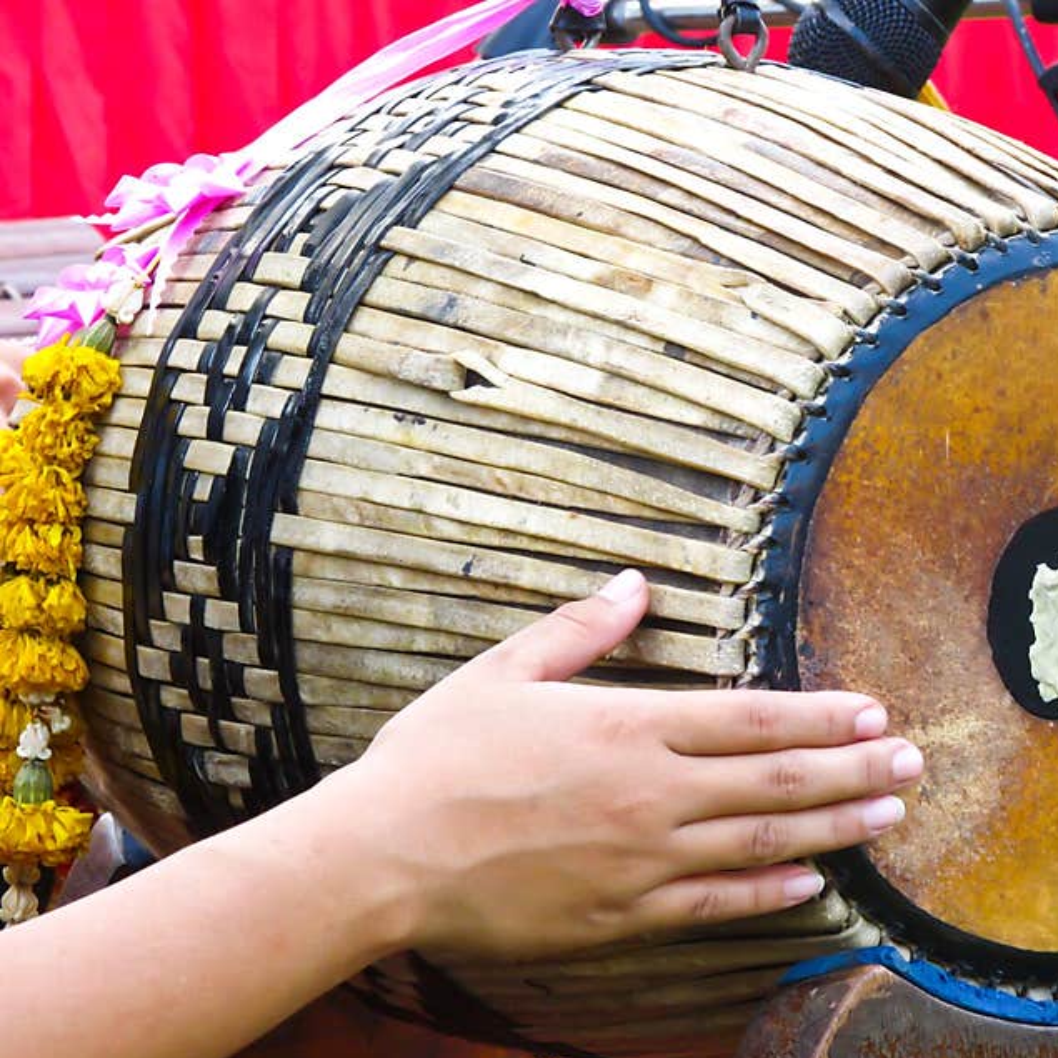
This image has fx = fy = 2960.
Comparing the pink ribbon at pixel (90,292) with the large wooden drum at pixel (765,492), the object at greater depth is the pink ribbon.
Measured from the camera, the drum rim at pixel (795,538) is 845 millimeters away.
